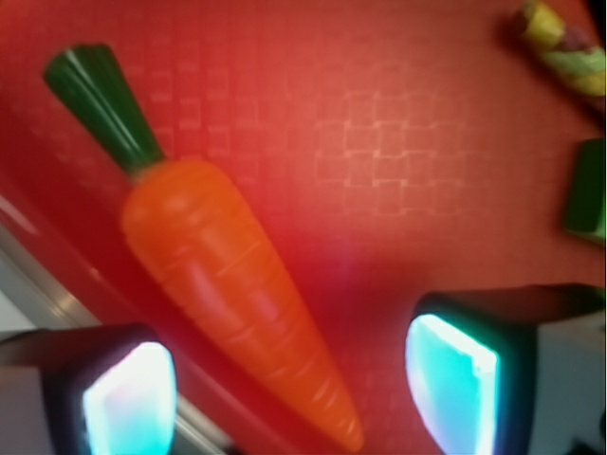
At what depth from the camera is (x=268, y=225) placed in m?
0.092

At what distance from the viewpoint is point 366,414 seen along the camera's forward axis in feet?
0.323

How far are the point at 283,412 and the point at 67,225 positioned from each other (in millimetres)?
78

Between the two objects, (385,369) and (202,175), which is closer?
(202,175)

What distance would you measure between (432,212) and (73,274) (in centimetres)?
10.0

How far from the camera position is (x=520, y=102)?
0.088 meters

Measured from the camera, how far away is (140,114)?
7.3cm

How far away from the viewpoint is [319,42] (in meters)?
0.086

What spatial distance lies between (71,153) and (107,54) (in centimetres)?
3.5

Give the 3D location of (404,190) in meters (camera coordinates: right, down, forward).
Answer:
(0.034, -0.012, 0.091)

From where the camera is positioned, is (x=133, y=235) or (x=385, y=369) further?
(x=385, y=369)

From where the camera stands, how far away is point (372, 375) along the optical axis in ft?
0.318

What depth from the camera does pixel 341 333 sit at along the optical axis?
0.096 m

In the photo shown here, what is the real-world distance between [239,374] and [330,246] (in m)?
0.044

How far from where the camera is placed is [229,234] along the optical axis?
73 mm

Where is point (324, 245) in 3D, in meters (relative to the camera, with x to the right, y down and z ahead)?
(0.011, 0.004, 0.093)

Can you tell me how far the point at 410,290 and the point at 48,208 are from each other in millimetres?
105

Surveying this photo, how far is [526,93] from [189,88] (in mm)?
100

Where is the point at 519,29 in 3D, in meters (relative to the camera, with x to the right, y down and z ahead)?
(0.064, -0.056, 0.078)

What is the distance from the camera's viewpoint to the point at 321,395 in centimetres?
8.2
